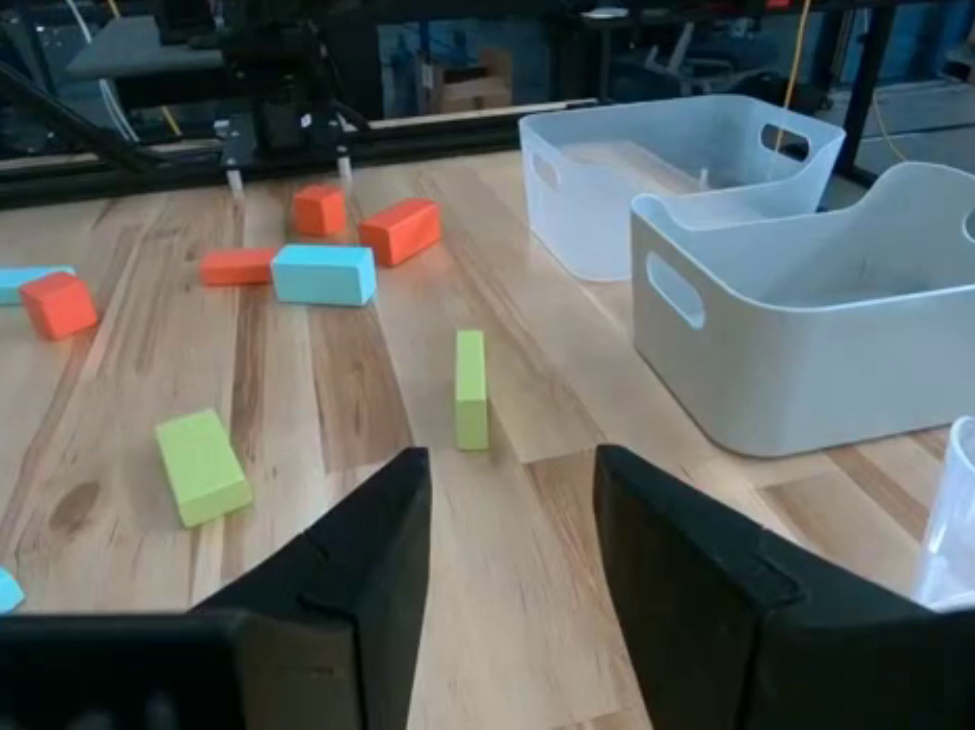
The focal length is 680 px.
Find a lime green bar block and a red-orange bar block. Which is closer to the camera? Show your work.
Lime green bar block: pixel (211, 489), depth ≈ 28.4 cm
Red-orange bar block: pixel (233, 265), depth ≈ 47.5 cm
Depths: 28.4 < 47.5
Closer to the camera: lime green bar block
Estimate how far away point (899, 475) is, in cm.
29.5
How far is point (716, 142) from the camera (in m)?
0.57
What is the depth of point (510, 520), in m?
0.29
